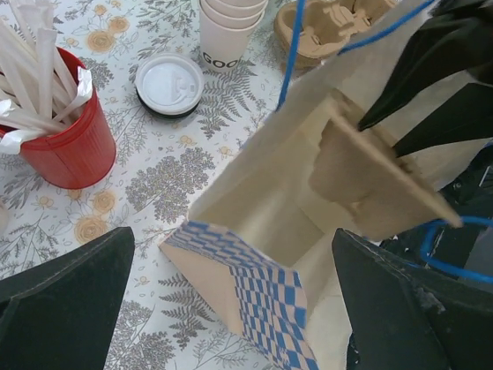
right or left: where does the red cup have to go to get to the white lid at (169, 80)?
Right
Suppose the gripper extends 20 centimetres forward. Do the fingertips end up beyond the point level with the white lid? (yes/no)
No
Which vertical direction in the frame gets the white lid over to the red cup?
Down
